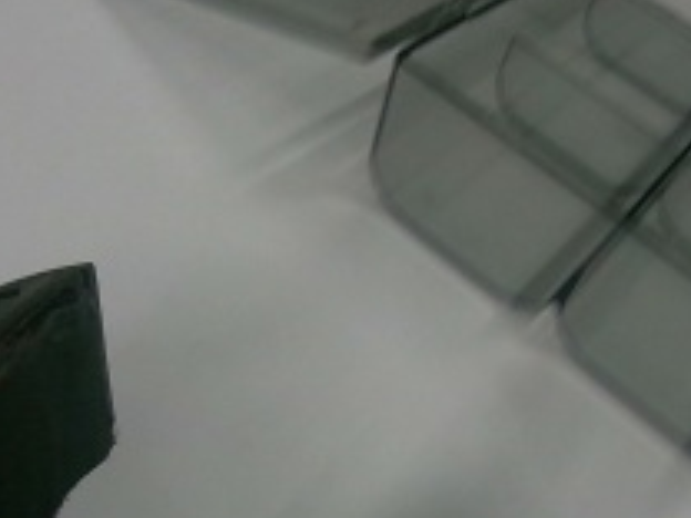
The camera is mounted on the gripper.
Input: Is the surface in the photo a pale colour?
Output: Yes, it is pale grey
Input: What's the z-distance of the surface at (589,84) from the camera, in cm?
Output: 24.7 cm
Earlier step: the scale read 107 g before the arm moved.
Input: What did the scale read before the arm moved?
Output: The scale read 107 g.
Input: Check whether the distance from the camera to the box at (672,184) exceeds 13 cm. Reply YES or NO.
Output: YES
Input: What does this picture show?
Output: A blurry view of a pale surface with see-through, round-cornered containers at the upper right and a dark object at the lower left edge.
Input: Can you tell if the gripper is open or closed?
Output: No, too little of it shows
